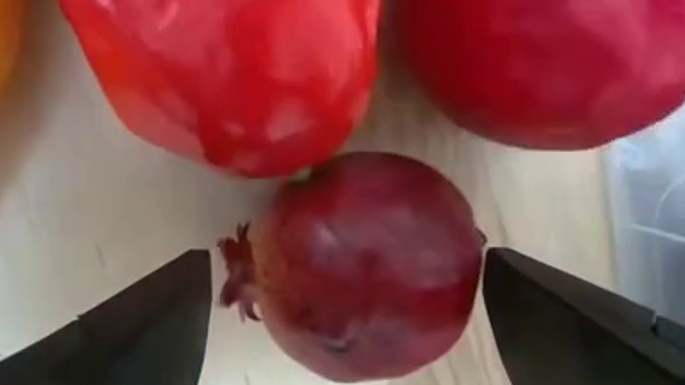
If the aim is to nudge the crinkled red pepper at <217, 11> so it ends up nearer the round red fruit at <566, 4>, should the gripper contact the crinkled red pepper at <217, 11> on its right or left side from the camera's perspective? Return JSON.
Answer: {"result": "left"}
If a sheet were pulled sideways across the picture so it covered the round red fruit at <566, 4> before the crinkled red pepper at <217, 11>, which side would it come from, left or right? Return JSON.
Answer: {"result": "right"}
